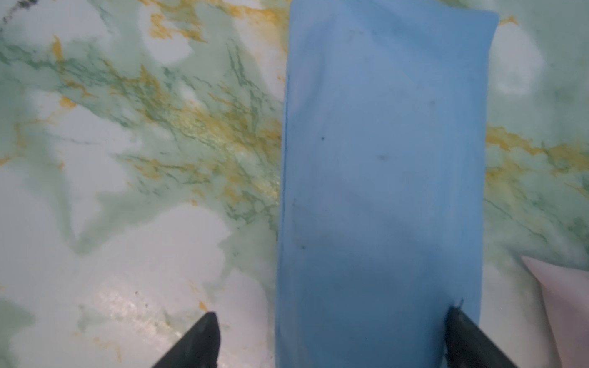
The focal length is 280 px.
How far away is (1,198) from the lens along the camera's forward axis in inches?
5.09

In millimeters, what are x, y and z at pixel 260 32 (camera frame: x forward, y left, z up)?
(122, 14, 62)

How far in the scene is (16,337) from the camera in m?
0.131

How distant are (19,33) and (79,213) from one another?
74mm

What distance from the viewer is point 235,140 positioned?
0.124 m

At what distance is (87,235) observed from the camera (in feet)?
0.421

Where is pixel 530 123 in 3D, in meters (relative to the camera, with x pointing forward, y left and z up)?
(0.117, -0.109, 0.026)

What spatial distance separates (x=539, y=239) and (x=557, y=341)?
42mm

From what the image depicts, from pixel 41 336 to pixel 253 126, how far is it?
0.119 meters

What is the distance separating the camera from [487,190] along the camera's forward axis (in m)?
0.119

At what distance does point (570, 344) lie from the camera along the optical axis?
110 mm

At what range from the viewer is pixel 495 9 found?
11.7 centimetres

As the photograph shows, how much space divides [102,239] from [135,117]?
5.0cm

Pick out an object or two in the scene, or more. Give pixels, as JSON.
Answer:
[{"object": "blue sleeve", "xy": [380, 162]}]

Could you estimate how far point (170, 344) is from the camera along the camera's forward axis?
0.128 metres
